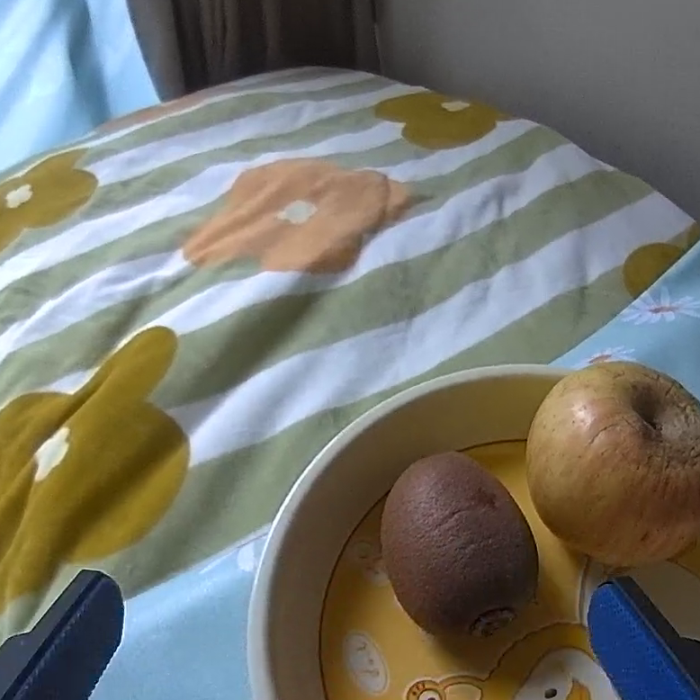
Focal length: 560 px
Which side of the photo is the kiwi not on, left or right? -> Left.
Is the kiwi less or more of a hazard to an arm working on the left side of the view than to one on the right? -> Less.
